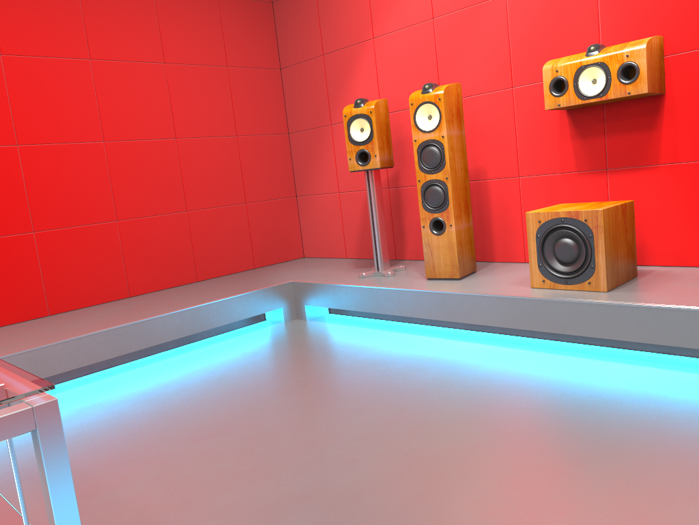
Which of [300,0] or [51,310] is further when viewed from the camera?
[300,0]

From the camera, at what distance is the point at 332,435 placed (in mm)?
2070

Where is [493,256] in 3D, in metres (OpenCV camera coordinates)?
(0.88, -0.04, 3.68)

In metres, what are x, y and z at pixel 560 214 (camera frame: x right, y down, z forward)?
(0.94, -0.21, 2.69)

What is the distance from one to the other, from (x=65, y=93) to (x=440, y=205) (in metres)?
2.33

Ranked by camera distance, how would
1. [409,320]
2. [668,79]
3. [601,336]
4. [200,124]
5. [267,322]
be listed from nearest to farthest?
[601,336] < [668,79] < [409,320] < [267,322] < [200,124]

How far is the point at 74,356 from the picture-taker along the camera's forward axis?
2.92 metres

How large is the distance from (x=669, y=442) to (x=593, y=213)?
111 cm

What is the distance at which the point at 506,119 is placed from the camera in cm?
346

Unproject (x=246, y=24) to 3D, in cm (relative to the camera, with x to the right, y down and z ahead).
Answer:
(-77, -177, 452)

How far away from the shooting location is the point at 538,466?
1.71m

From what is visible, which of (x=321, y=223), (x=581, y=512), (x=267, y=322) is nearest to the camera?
(x=581, y=512)

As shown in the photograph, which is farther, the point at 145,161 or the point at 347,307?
the point at 145,161

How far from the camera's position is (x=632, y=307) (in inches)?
92.9

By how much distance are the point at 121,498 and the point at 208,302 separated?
170cm

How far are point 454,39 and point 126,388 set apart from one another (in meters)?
2.66

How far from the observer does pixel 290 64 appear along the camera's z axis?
15.3 feet

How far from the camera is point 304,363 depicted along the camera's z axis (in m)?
2.93

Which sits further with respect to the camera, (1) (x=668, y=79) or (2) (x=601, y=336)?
(1) (x=668, y=79)

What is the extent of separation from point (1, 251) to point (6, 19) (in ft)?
4.28

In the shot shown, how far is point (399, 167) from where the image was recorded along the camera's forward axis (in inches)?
161

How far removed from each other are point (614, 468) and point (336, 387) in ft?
3.87

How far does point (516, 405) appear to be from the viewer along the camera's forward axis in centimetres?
215
